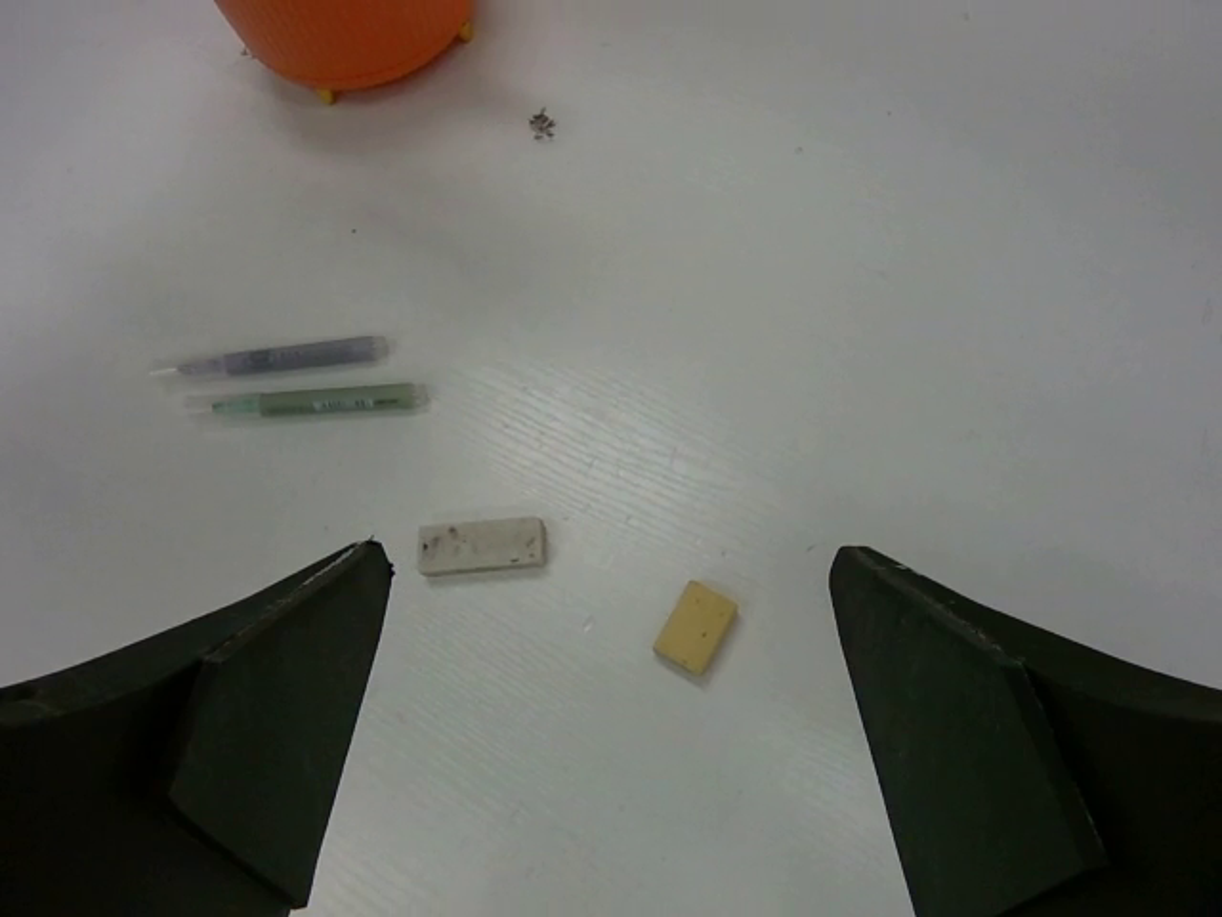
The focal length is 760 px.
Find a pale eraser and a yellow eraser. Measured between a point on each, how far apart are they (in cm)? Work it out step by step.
Pale eraser: at (499, 543), depth ≈ 31.8 cm
Yellow eraser: at (697, 625), depth ≈ 29.7 cm
Gap in the image plane ≈ 8.7 cm
Depth gap = 31.8 − 29.7 = 2.1 cm
Distance = √(gap in the image plane² + depth gap²) = √(8.7² + 2.1²) = 8.9 cm
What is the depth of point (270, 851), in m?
0.10
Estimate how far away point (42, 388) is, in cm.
38.3
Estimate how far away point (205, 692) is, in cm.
8.5
